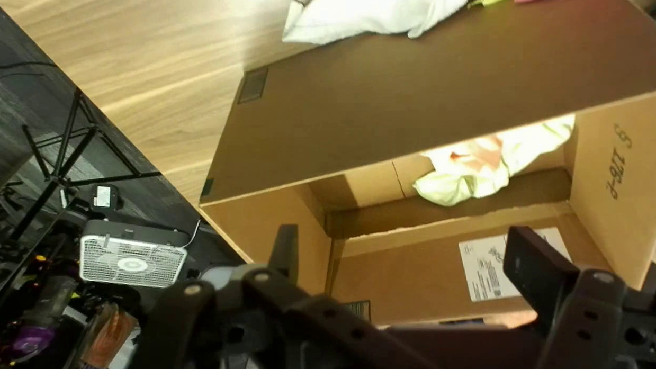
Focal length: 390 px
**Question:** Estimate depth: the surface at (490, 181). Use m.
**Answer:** Approximately 0.657 metres.

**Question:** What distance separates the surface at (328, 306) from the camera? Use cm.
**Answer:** Maybe 9.3 centimetres.

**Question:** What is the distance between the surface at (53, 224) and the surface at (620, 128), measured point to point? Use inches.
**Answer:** It's about 88.9 inches.

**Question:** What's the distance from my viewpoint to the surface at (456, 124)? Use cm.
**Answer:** Maybe 35.8 centimetres.

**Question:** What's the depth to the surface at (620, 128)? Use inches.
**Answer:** Looks like 16.9 inches.

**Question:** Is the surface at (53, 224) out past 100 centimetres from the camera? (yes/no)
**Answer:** Yes.

